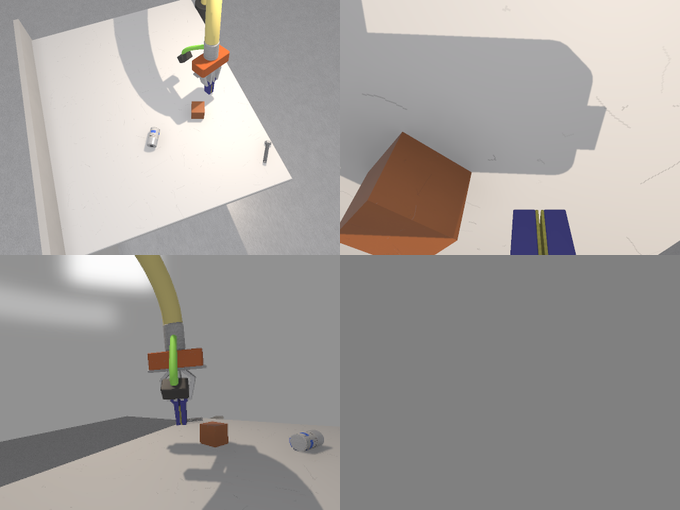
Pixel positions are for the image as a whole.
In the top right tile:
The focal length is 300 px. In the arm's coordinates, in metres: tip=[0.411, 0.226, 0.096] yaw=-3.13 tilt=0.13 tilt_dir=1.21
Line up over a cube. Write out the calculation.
Cube: at (406, 205)
Spot straight below the gripper: (537, 151)
Gap right in the picture ≈ -0.058 m
Gap up in the picture ≈ 0.000 m
Picture right, in the arm's axes = (cos(yaw), sin(yaw)) = (cos(-3.13), sin(-3.13)) = (-1.000, -0.012)
Picture up, in the arm's axes = (-sin(yaw), cos(yaw)) = (0.012, -1.000)
Move = gap right × picture right + gap up × picture up = -0.058 × (-1.000, -0.012) + 0.000 × (0.012, -1.000) = (0.058, 0.001) m
Goal = tip + move = (0.411, 0.226) + (0.058, 0.001) = (0.469, 0.227) m
Distance to move = √(0.058² + 0.001²) = 0.058 m
Lined up to begin with (within 0.02 m)? 0.058 ≥ 0.02, so no
